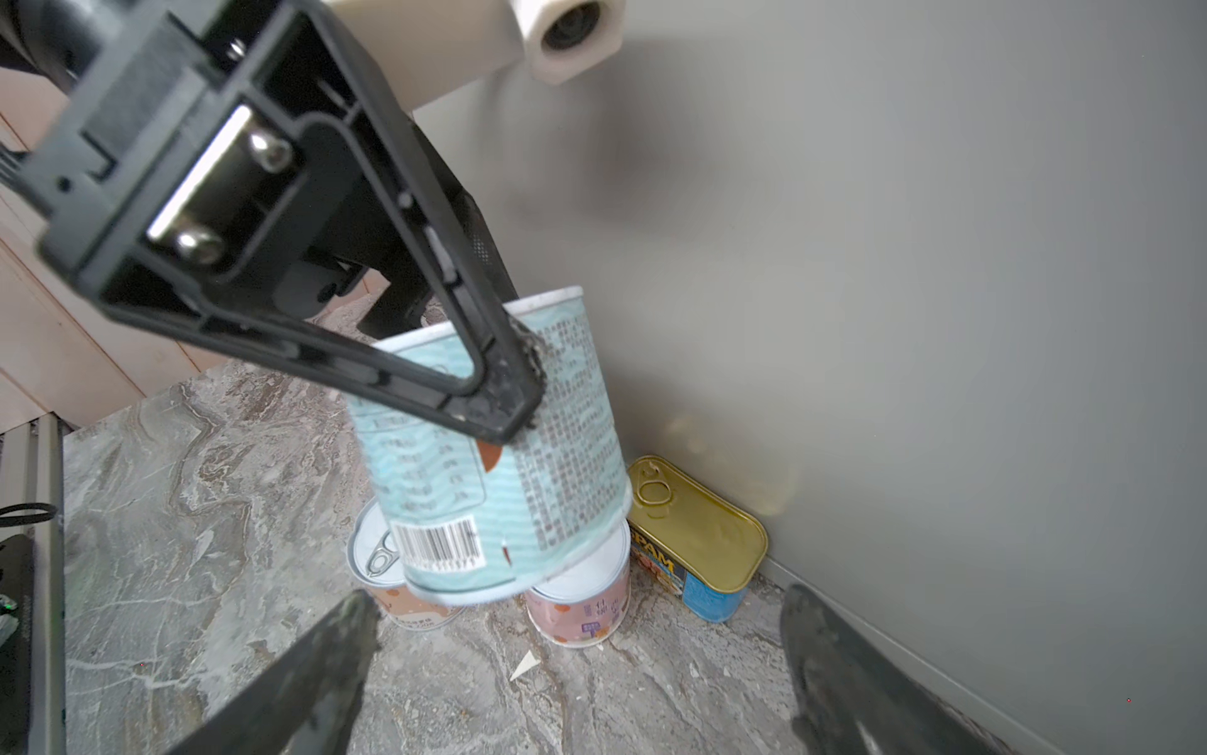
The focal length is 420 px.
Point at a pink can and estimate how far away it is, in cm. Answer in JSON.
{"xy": [576, 604], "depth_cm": 23.5}
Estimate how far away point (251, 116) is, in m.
0.069
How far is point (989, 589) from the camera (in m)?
0.187
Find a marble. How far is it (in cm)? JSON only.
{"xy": [215, 486], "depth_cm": 40.0}
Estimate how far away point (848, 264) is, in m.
0.163
